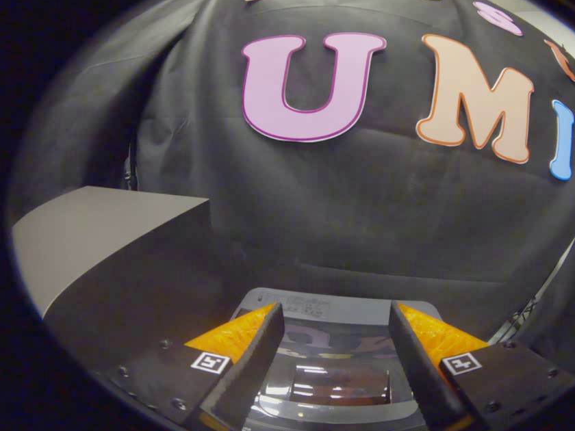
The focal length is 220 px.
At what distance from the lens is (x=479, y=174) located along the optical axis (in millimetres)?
322

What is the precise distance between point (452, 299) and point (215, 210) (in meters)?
0.670

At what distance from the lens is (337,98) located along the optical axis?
0.350 metres

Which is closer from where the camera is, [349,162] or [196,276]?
[196,276]

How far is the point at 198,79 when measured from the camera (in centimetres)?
38.9

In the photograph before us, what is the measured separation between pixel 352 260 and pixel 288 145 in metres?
0.307

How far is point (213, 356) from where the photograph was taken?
0.238 ft

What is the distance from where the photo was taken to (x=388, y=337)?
10.43 inches

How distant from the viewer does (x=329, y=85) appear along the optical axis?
350 millimetres

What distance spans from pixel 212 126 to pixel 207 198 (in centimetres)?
18.3

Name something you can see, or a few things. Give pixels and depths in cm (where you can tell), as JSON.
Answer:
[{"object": "washing machine", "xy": [336, 369], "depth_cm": 22.5}, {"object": "black cloth wall", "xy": [380, 218], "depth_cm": 41.5}, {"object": "plain grey box-like worktop", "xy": [107, 239]}]

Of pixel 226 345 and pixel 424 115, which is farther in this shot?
pixel 424 115

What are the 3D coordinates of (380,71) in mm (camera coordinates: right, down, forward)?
(148, -311, 307)

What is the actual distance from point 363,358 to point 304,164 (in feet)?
1.267

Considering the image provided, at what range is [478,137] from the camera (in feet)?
0.955

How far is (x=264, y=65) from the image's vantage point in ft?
1.171

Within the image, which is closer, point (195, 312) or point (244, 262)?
point (195, 312)

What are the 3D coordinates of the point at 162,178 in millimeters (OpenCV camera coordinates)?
(-336, -107, 518)
